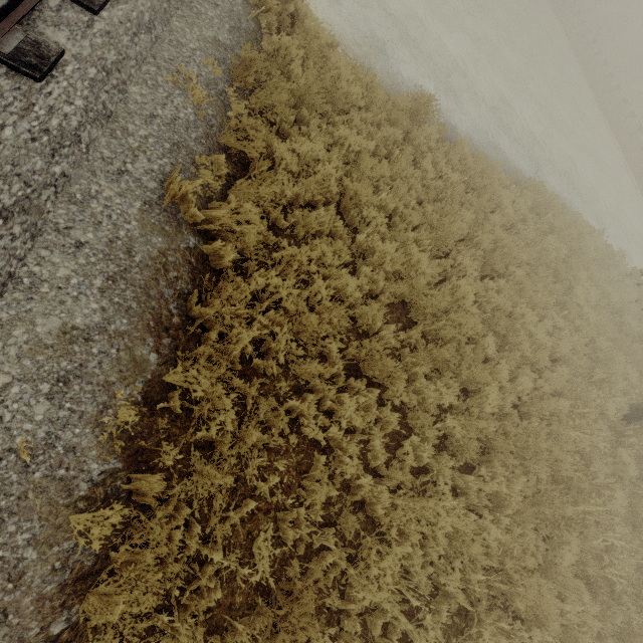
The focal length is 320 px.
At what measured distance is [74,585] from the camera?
2469 millimetres

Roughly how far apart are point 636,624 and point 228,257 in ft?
28.9

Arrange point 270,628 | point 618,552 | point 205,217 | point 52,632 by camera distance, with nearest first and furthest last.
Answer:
point 52,632
point 270,628
point 205,217
point 618,552

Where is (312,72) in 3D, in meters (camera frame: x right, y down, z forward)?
(-0.16, -4.60, 5.95)

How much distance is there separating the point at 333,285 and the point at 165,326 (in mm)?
2352

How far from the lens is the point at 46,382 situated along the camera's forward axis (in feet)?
8.48

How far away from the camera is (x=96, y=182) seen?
3312mm

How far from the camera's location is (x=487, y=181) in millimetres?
9016

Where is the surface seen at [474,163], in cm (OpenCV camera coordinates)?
(424, -438, 889)

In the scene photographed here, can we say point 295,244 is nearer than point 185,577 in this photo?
No

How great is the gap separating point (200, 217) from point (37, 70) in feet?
6.48

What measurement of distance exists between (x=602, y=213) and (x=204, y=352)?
20.5 m

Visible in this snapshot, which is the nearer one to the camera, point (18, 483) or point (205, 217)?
point (18, 483)

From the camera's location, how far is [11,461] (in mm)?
2338

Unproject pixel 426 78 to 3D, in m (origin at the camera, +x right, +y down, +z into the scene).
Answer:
(3.39, -7.83, 10.38)

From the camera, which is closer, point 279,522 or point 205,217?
point 279,522

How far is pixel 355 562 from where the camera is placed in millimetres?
3887

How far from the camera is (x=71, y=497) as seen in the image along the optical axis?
2492 millimetres

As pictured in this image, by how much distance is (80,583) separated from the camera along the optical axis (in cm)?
251

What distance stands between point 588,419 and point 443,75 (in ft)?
38.6

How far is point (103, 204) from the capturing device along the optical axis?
3271 mm

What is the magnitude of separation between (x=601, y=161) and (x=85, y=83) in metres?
28.8

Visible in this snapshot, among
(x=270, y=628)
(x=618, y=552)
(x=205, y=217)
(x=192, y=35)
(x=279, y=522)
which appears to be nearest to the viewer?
(x=270, y=628)
